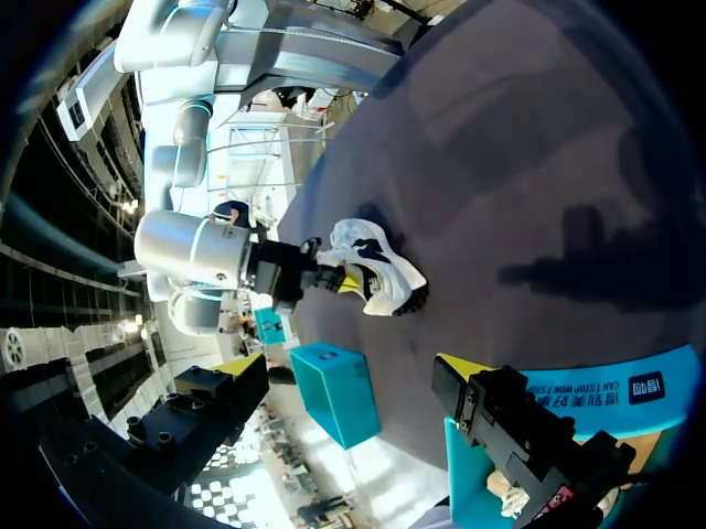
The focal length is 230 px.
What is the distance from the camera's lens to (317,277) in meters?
0.379

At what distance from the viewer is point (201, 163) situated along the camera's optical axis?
0.484 metres

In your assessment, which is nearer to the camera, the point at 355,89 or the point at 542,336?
the point at 542,336

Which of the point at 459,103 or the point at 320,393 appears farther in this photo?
the point at 320,393

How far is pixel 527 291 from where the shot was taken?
0.838 feet

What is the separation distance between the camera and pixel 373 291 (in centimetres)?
44.4

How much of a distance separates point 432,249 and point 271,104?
326.2 cm

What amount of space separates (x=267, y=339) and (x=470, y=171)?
1728mm

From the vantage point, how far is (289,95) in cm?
183.6

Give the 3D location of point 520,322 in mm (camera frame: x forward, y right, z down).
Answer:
(268, 245, 77)

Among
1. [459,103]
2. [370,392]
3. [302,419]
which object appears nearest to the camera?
[459,103]

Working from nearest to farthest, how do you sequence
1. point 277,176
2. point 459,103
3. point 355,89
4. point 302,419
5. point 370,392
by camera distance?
point 459,103
point 370,392
point 355,89
point 277,176
point 302,419

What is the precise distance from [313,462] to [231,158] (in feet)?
25.520

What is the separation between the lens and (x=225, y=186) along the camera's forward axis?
3.206 m

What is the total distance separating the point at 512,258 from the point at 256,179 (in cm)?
468.4

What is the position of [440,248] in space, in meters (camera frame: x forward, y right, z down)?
(0.385, 0.155, -0.037)

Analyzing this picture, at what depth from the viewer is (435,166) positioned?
0.360 m

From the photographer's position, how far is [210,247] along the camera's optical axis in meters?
0.279

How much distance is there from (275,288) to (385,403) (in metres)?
0.498

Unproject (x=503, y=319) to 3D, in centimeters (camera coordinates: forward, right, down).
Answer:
(29.3, 22.9, 7.5)

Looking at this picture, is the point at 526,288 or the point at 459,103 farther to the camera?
the point at 459,103

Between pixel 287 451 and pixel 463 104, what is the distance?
30.333ft

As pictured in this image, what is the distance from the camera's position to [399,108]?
39.3cm
